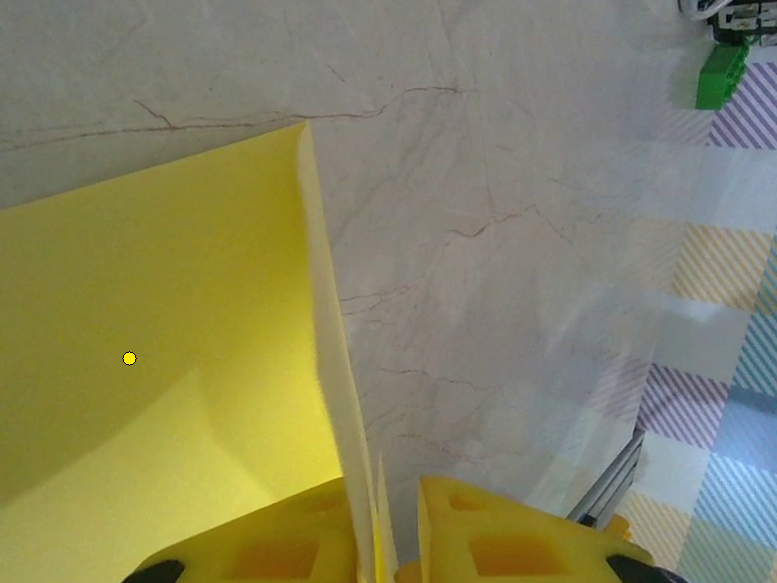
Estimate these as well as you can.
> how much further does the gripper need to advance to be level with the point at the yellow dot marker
About 16 mm.
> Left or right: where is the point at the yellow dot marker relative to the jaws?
Left.
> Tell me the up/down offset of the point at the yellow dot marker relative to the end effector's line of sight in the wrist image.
Up: 20 mm.
